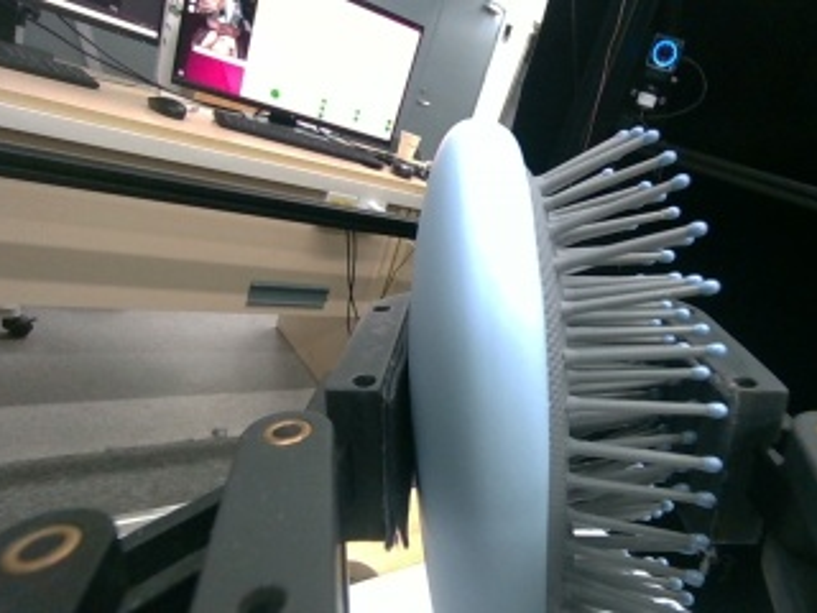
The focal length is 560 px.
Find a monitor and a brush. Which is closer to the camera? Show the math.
Monitor: pixel (305, 57), depth ≈ 149.1 cm
Brush: pixel (524, 550), depth ≈ 7.0 cm
Depths: 7.0 < 149.1
Closer: brush
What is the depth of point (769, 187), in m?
1.093
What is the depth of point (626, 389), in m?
0.090
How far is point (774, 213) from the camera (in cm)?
112.3
